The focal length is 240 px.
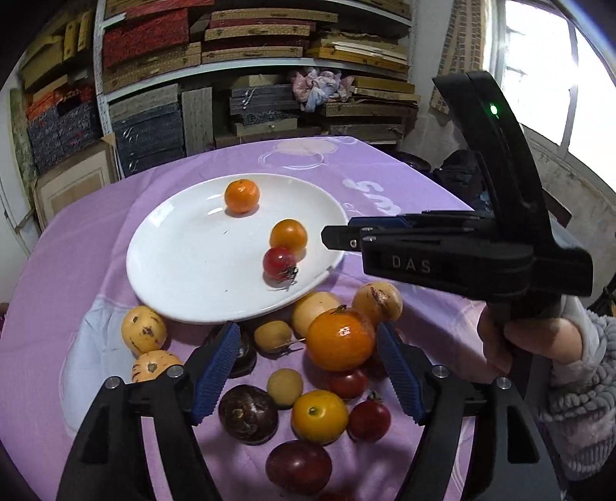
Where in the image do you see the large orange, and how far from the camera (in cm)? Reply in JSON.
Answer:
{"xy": [340, 339], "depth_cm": 13.9}

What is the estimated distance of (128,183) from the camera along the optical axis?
43.2 centimetres

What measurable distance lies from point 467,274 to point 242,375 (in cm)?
16.7

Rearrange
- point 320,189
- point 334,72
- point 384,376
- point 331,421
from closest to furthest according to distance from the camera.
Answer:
point 331,421
point 384,376
point 320,189
point 334,72

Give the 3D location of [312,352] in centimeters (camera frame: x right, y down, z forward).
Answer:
(0.2, 5.8, 14.6)

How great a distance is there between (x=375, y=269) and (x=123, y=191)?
56.7 centimetres

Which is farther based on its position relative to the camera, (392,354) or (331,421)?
(331,421)

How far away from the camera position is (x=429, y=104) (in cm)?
121.4

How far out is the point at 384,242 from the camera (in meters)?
0.103

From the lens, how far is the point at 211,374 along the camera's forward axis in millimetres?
79

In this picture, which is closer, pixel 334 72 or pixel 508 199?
pixel 508 199

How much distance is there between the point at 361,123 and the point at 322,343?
149.5 cm

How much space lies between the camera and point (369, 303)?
17.6 cm

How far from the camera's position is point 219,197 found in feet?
1.072

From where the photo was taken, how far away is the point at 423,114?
1.313m

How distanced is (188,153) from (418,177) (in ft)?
3.922

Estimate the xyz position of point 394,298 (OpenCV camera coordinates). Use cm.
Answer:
(6.8, 2.8, 17.9)

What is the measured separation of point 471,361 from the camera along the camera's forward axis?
0.548 feet

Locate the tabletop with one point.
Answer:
(77, 251)
